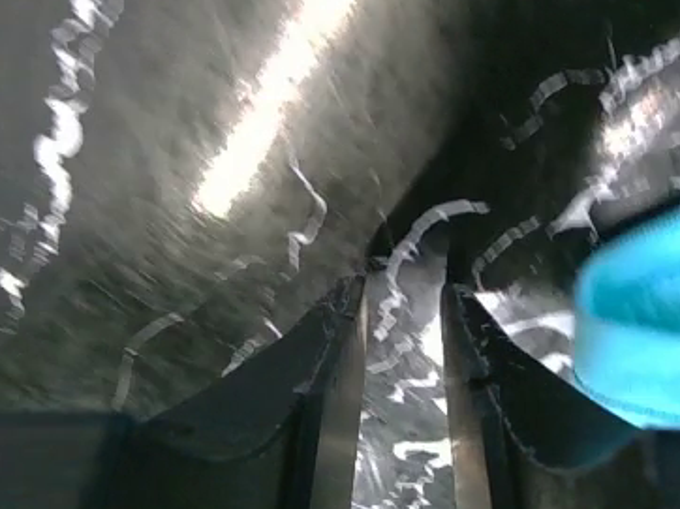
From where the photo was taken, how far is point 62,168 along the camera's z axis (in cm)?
16.5

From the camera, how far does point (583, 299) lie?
0.145 metres

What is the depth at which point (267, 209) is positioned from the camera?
15.8 centimetres

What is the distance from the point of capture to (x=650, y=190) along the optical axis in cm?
13.6

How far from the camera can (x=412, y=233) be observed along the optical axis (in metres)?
0.152

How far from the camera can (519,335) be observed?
15.7 cm

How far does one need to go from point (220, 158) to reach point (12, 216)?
0.054 meters

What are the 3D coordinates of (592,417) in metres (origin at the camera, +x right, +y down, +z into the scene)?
(0.029, 0.018, 0.081)

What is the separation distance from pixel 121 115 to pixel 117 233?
28mm

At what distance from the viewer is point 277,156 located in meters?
0.152

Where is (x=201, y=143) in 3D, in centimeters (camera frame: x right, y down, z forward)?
(-2.8, -2.3, 15.4)

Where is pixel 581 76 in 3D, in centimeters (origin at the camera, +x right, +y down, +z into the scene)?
(4.5, -3.3, 13.0)

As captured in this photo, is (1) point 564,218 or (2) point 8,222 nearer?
(1) point 564,218

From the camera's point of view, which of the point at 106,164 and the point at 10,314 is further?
the point at 10,314

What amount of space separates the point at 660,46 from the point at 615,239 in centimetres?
3.9

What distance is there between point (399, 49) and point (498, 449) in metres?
0.082

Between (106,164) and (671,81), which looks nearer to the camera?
(671,81)

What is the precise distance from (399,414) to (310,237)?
48 millimetres

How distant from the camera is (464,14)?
13.0cm

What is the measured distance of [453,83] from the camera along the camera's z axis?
0.447 ft

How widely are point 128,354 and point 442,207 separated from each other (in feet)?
0.284

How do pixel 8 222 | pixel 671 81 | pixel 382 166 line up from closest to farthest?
pixel 671 81 < pixel 382 166 < pixel 8 222

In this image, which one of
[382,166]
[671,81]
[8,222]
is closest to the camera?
[671,81]
